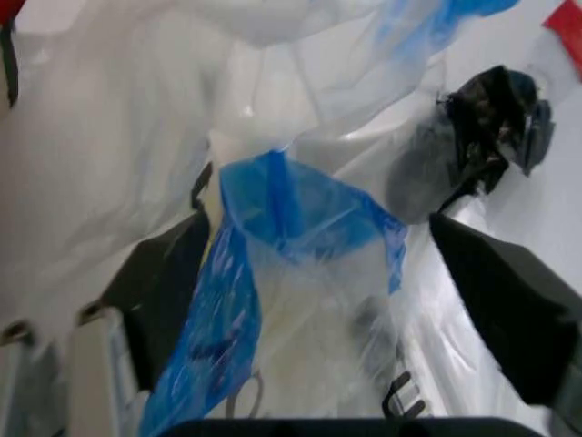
Distance of the spot at (359,411) relative to the spot at (443,26) in millimeters? Number only.

281

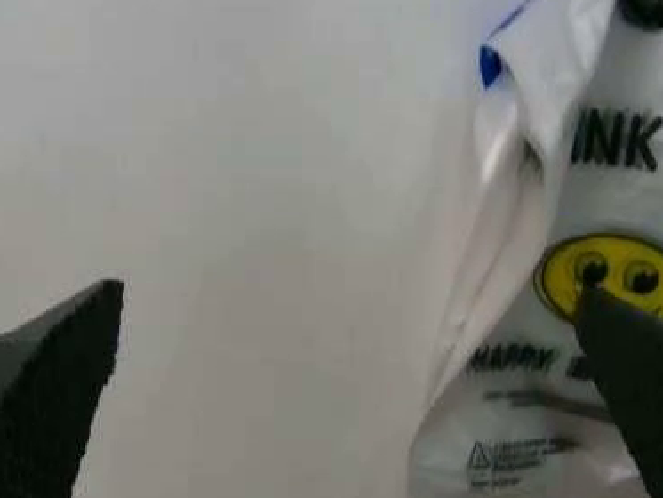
Distance of the spot at (290,45) relative to the spot at (368,104) in millimeters? Number only.

67

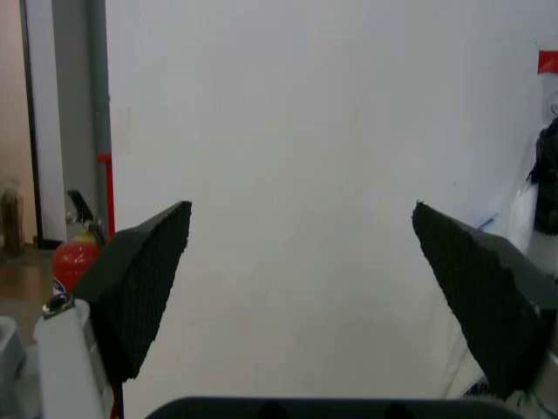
Distance of the fire extinguisher seen at (78,257) relative to the spot at (367,285) in millimeters? Number only.

611

